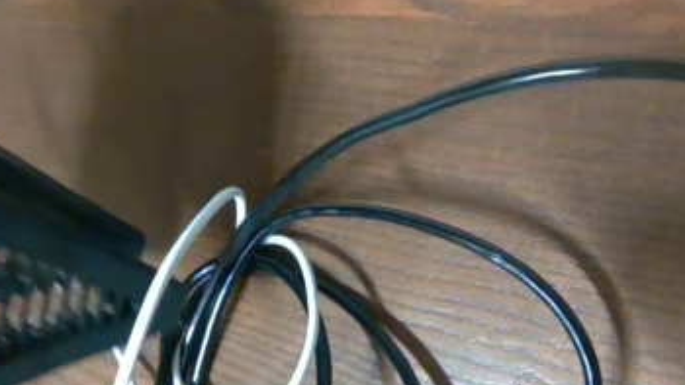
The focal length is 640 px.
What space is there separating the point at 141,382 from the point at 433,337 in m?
0.120

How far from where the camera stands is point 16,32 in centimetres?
32.8

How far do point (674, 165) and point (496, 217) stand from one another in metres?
0.050

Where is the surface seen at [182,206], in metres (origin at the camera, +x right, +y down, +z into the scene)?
(-0.061, 0.006, 0.250)

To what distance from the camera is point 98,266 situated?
0.565ft

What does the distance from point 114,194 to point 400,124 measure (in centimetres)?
13.1

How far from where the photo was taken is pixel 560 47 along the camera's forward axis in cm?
18.8

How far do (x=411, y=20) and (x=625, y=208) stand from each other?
94 mm

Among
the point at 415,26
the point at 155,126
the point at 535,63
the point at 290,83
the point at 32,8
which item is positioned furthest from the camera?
the point at 32,8

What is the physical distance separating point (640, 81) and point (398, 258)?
0.087m

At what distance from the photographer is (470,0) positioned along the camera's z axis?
0.207 m

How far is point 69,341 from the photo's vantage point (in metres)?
0.172

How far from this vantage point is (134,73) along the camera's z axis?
0.279m

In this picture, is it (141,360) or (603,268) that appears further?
(141,360)

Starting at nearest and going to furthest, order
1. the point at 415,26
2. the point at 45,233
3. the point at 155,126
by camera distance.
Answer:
1. the point at 45,233
2. the point at 415,26
3. the point at 155,126

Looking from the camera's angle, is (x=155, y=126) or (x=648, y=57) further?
(x=155, y=126)

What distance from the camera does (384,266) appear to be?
0.202 m

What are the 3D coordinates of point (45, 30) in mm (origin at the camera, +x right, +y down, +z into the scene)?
(-141, -77, 316)

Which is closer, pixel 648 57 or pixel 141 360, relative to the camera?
pixel 648 57

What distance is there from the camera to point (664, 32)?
0.175 metres

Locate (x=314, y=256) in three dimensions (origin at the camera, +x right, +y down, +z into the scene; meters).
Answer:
(-0.009, 0.022, 0.216)

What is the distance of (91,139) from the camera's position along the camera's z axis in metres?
0.285
